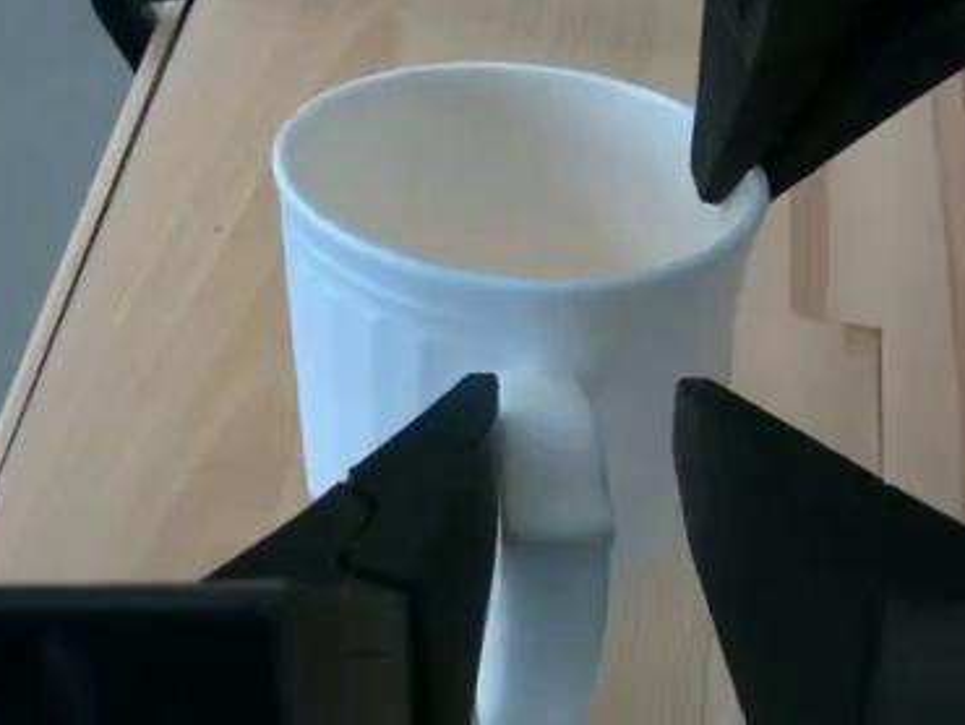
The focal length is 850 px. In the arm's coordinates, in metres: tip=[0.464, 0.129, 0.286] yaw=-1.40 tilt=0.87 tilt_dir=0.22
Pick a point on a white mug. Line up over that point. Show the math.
White mug: at (509, 243)
Spot straight below the gripper: (591, 411)
Error right in the image: about -0.014 m
Error up in the image: about 0.045 m
Image right, in the arm's axes = (cos(yaw), sin(yaw)) = (cos(-1.40), sin(-1.40)) = (0.170, -0.985)
Image up, in the arm's axes = (-sin(yaw), cos(yaw)) = (0.985, 0.170)
Move = error right * image right + error up * image up = -0.014 * (0.170, -0.985) + 0.045 * (0.985, 0.170) = (0.042, 0.021) m
New position = tip + move = (0.464, 0.129) + (0.042, 0.021) = (0.506, 0.150) m
Distance to move = sqrt(0.042^2 + 0.021^2) = 0.047 m
Lined up before the move (within 0.02 m)? 0.047 >= 0.02, so no
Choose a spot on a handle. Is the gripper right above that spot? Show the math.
Handle: at (549, 603)
Spot straight below the gripper: (591, 411)
Error right in the image: about -0.007 m
Error up in the image: about -0.022 m
Image right, in the arm's axes = (cos(yaw), sin(yaw)) = (cos(-1.40), sin(-1.40)) = (0.170, -0.985)
Image up, in the arm's axes = (-sin(yaw), cos(yaw)) = (0.985, 0.170)
Move = error right * image right + error up * image up = -0.007 * (0.170, -0.985) + (-0.022) * (0.985, 0.170) = (-0.023, 0.003) m
New position = tip + move = (0.464, 0.129) + (-0.023, 0.003) = (0.441, 0.132) m
Distance to move = sqrt((-0.023)^2 + 0.003^2) = 0.023 m
Lined up (within 0.02 m)? 0.023 >= 0.02, so no
